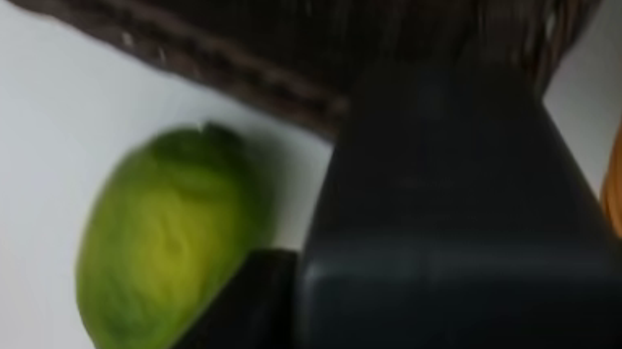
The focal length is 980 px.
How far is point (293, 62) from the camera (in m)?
0.321
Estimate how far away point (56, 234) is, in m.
0.385
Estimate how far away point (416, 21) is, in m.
0.373
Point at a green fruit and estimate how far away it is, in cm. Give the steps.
Location: (181, 211)
Opposite edges: (83, 321), (245, 147)
Apparent size = √((245 − 83)² + (321 − 147)²) = 238 px
Actual size ≈ 7.8 cm
Depth = focal length × actual size ÷ apparent size = 980 × 7.8 ÷ 238 = 32.1 cm
